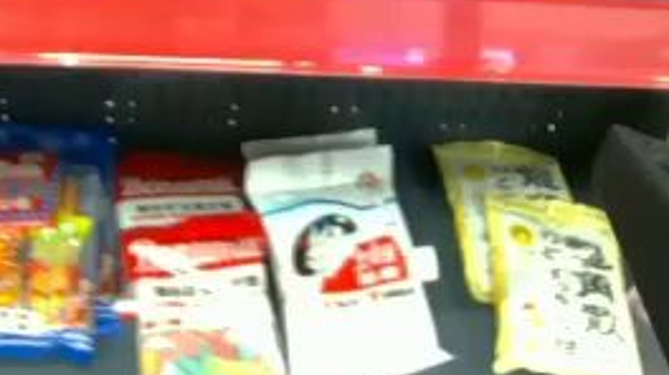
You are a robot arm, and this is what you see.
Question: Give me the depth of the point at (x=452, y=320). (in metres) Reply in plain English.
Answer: The z-distance from the camera to the point at (x=452, y=320) is 0.756 metres.

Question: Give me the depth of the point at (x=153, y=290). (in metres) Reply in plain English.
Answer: The z-distance from the camera to the point at (x=153, y=290) is 0.665 metres.

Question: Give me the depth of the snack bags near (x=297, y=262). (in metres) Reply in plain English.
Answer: The z-distance from the camera to the snack bags near (x=297, y=262) is 0.705 metres.

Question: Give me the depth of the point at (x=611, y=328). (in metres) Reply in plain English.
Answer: The z-distance from the camera to the point at (x=611, y=328) is 0.768 metres.

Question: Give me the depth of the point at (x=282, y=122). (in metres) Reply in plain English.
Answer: The z-distance from the camera to the point at (x=282, y=122) is 0.827 metres.

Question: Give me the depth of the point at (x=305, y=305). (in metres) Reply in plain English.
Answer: The z-distance from the camera to the point at (x=305, y=305) is 0.695 metres.

